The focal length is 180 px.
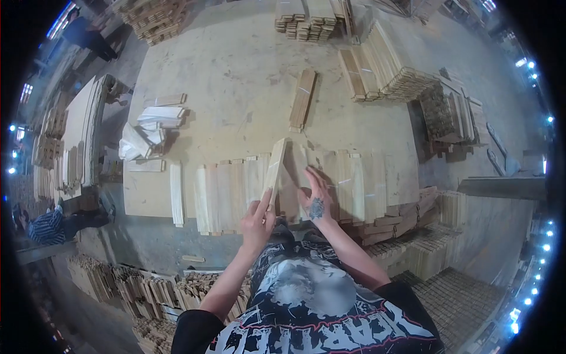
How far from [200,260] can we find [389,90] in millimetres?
1754

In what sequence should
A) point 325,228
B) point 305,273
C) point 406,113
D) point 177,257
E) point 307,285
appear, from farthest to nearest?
1. point 177,257
2. point 406,113
3. point 325,228
4. point 305,273
5. point 307,285

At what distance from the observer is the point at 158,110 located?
1.842 ft

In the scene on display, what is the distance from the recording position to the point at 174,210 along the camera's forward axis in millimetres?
565

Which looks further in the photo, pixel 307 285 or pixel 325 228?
pixel 325 228

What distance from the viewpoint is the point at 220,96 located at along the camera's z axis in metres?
0.58

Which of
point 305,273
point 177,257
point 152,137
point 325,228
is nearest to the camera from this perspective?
point 305,273

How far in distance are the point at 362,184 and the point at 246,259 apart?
42.7 centimetres

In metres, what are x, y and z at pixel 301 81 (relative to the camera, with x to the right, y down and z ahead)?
(0.069, -0.349, 0.568)

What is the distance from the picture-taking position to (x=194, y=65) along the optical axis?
0.58 m

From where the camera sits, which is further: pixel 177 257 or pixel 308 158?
pixel 177 257

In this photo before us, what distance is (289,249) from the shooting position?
1.798 ft

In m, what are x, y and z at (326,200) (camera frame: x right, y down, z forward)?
(0.122, 0.055, 0.488)

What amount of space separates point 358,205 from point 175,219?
0.64m

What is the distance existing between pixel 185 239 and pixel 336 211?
1384 millimetres

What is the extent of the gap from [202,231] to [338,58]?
32.54 inches

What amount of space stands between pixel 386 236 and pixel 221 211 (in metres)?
1.07

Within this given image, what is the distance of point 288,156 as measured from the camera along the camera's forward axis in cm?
57.3

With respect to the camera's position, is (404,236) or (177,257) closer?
(404,236)

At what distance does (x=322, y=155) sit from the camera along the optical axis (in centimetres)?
57.4

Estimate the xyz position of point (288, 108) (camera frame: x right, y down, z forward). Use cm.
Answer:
(2.3, -24.6, 58.3)

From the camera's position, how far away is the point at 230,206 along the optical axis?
0.56m

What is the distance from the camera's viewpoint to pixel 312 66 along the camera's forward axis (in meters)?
0.58
